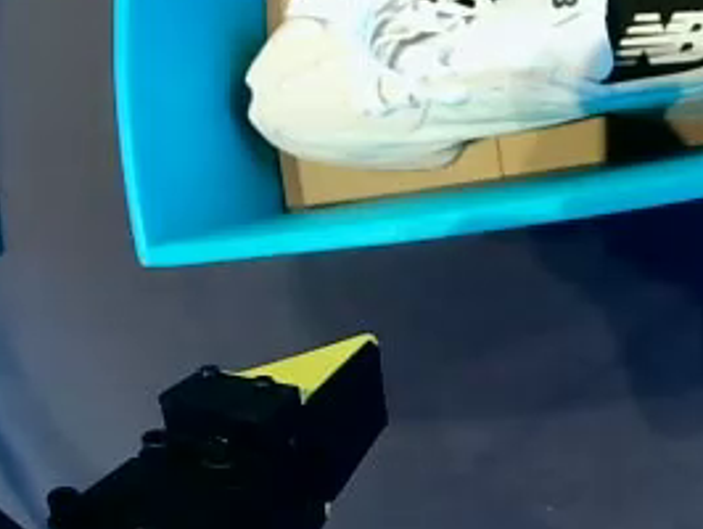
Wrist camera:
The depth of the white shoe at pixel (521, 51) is 19.2 centimeters.
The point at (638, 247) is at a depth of 29.2 centimeters.
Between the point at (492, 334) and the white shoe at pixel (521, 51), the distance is 19.4 centimeters.
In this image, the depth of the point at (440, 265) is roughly 34.1 centimeters.
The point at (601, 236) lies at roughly 29.9 centimeters from the camera.
